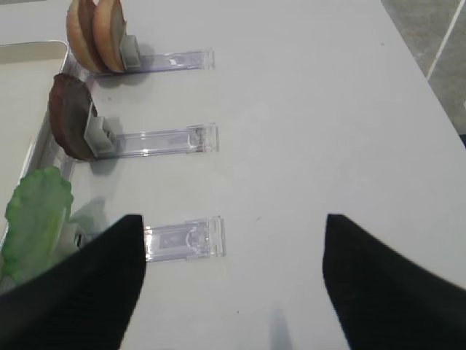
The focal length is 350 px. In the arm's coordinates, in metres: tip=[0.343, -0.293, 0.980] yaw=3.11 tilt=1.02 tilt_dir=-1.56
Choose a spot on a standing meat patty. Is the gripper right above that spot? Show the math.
Standing meat patty: at (69, 117)
Where the gripper would land: (250, 349)
Gap right in the image ≈ -0.168 m
Gap up in the image ≈ 0.191 m
Image right, in the arm's axes = (cos(yaw), sin(yaw)) = (cos(3.11), sin(3.11)) = (-1.000, 0.032)
Image up, in the arm's axes = (-sin(yaw), cos(yaw)) = (-0.032, -1.000)
Move = gap right × image right + gap up × image up = -0.168 × (-1.000, 0.032) + 0.191 × (-0.032, -1.000) = (0.162, -0.196) m
Goal = tip + move = (0.343, -0.293) + (0.162, -0.196) = (0.505, -0.489) m
Length of the move = √(0.162² + (-0.196)²) = 0.254 m
Lined up (within 0.02 m)? 0.254 ≥ 0.02, so no
